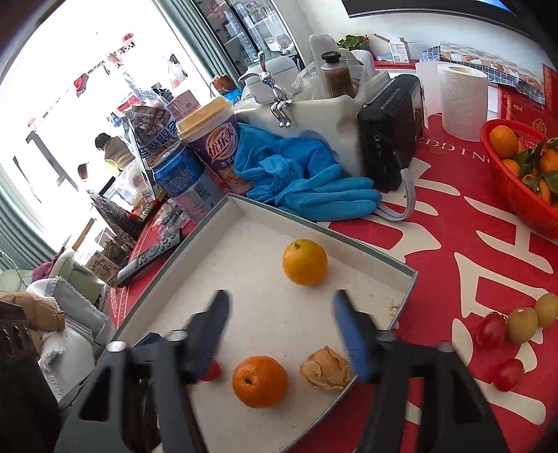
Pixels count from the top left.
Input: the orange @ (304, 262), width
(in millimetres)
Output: ~34 millimetres
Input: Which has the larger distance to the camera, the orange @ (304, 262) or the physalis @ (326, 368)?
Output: The orange
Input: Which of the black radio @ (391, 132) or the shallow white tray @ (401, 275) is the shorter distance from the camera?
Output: The shallow white tray
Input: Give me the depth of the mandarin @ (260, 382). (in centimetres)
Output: ~10.8 centimetres
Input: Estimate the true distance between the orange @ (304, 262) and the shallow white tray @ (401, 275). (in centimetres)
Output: ~6.7 centimetres
